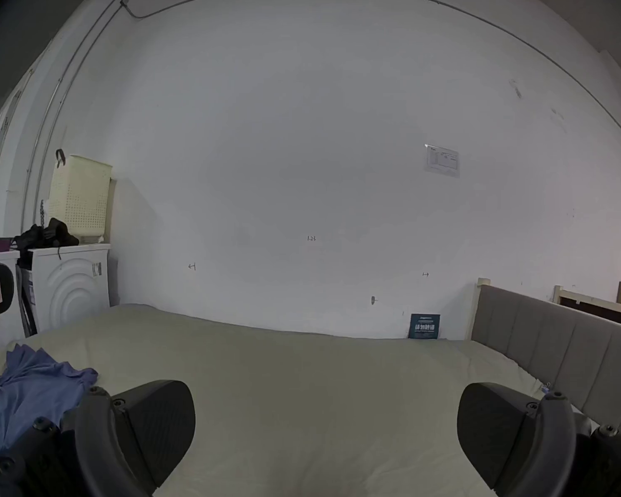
From where the picture was taken, the spot at pixel (433, 155) is about 113.1 cm away.
The spot at pixel (503, 239) is at a depth of 111.0 cm.
In this image, the depth of the spot at pixel (291, 85) is roughly 116.4 cm.
From where the picture was taken, the spot at pixel (467, 81) is about 109.7 cm away.
The image puts the spot at pixel (203, 120) at a depth of 119.6 cm.
The spot at pixel (161, 213) has a depth from the camera of 122.1 cm.
